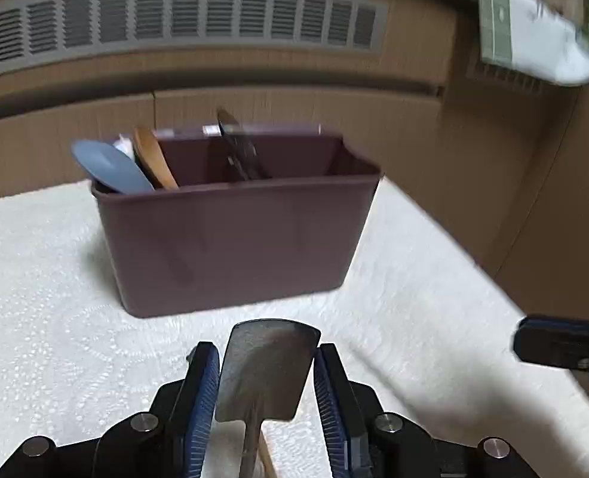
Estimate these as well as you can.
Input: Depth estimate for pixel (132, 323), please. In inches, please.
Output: 9.4 inches.
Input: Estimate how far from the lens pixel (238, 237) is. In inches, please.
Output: Pixel (238, 237) sits about 8.9 inches away.
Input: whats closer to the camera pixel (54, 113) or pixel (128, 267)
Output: It's pixel (128, 267).
